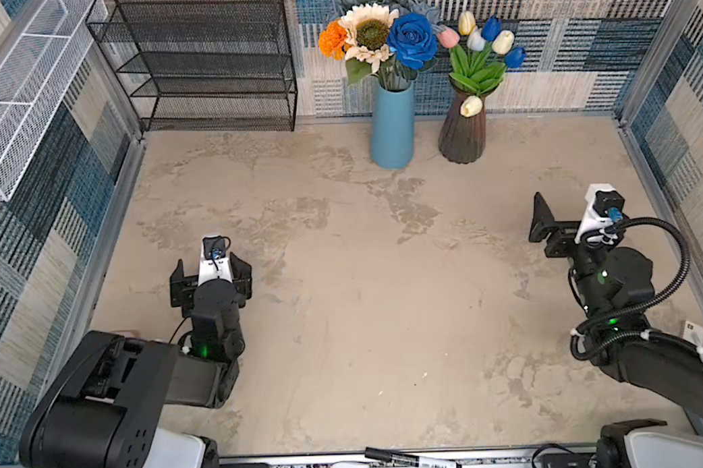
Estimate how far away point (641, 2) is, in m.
1.063
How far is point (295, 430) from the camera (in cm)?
80.3
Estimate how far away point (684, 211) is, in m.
1.085
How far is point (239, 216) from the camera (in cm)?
106.3
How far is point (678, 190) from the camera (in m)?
1.102
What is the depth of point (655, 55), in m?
1.128
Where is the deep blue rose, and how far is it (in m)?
(415, 38), 0.706 m
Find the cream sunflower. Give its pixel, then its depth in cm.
(368, 34), 78.0 cm
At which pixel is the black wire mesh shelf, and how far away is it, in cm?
(202, 55), 113.0 cm
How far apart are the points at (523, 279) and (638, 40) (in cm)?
60.3
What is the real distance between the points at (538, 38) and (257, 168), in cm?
68.6
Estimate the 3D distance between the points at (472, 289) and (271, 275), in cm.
37.9
